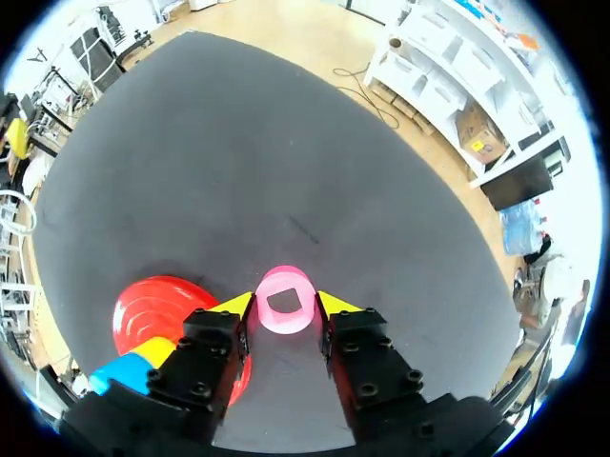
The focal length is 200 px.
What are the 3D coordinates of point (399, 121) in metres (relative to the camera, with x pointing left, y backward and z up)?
(-0.704, -1.071, 0.668)

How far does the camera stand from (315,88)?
0.754ft

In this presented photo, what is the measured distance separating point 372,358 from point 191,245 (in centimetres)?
18.9

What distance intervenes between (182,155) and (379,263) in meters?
0.254

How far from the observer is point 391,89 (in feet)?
3.429

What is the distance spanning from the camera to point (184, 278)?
18.3cm

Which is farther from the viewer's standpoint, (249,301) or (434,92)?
(434,92)

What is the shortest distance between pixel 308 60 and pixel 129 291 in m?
1.679

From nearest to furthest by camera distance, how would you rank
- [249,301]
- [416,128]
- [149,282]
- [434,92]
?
[249,301], [149,282], [434,92], [416,128]

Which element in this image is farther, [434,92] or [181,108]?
[434,92]

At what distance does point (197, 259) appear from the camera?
0.188 metres

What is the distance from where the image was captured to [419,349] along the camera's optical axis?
175 mm

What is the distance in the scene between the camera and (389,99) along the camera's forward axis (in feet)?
3.528

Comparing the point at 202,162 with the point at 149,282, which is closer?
the point at 149,282

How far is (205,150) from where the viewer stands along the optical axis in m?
0.208

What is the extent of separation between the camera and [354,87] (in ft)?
3.659

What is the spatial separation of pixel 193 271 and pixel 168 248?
0.040 m

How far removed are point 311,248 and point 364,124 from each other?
169mm

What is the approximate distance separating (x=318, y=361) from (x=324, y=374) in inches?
0.81

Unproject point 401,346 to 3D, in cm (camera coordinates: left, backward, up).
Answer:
(-12.6, -17.7, -14.4)

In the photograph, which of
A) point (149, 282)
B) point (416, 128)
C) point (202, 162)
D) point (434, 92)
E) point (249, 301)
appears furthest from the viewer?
point (416, 128)

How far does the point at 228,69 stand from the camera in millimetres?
234

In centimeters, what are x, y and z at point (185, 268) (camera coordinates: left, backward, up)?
(11.2, -18.5, -4.8)
